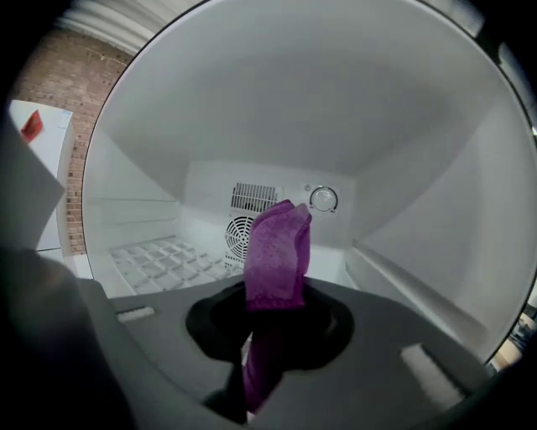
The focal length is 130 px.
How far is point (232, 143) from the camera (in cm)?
13.7
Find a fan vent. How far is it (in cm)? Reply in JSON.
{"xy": [237, 232], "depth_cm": 21.2}
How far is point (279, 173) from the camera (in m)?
0.194
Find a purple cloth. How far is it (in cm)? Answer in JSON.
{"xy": [289, 226], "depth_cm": 10.0}
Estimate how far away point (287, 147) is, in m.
0.127
